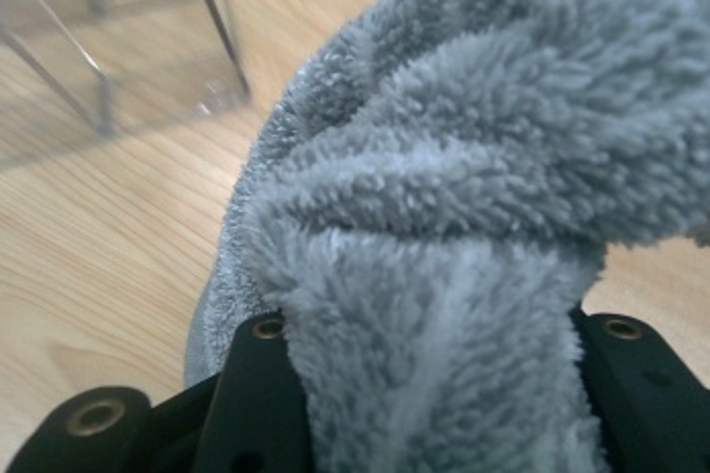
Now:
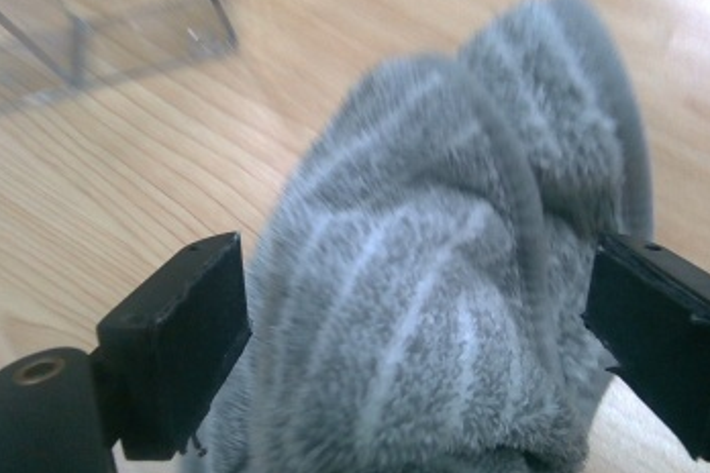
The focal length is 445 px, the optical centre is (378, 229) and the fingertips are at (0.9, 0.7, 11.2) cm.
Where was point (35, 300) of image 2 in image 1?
[80, 329]
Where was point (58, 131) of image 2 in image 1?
[88, 177]
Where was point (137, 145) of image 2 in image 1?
[163, 188]
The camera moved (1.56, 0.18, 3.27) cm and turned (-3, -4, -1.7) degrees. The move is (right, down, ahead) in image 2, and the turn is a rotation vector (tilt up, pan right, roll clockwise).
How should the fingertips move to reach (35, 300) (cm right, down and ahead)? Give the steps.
In image 1: (80, 329)
Lens distortion: small
Without the rotation = (80, 329) rotated by (3, 4, 1.7) degrees = (123, 293)
Parallax in x = 123 - 35 = 88 px
Pixels from centre = 123 - 378 = -255 px
Depth = (focal length * move right - pixels from centre * move ahead) / parallax = (445 * 1.56 - (-255) * 3.27) / 88 = (694.2 - (-833.85)) / 88 = 1528.05 / 88 = 17.4 cm
Right of the camera ~ -13.6 cm
Down from the camera ~ 2.8 cm
From the fingertips = (right, down, depth) - fingertips = (-13.6, 2.8, 17.4) - (0.9, 0.7, 11.2) = (-14.5, 2.1, 6.2) cm
Between the fingers? no
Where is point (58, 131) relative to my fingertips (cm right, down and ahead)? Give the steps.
In image 1: (88, 177)
Lens distortion: small
Without the rotation = (88, 177) rotated by (3, 4, 1.7) degrees = (130, 148)
Parallax in x = 130 - 58 = 72 px
Pixels from centre = 130 - 378 = -248 px
Depth = (focal length * move right - pixels from centre * move ahead) / parallax = (445 * 1.56 - (-248) * 3.27) / 72 = (694.2 - (-810.96)) / 72 = 1505.16 / 72 = 20.9 cm
Right of the camera ~ -15.3 cm
Down from the camera ~ -4.6 cm
From the fingertips = (right, down, depth) - fingertips = (-15.3, -4.6, 20.9) - (0.9, 0.7, 11.2) = (-16.2, -5.3, 9.7) cm
Between the fingers? no
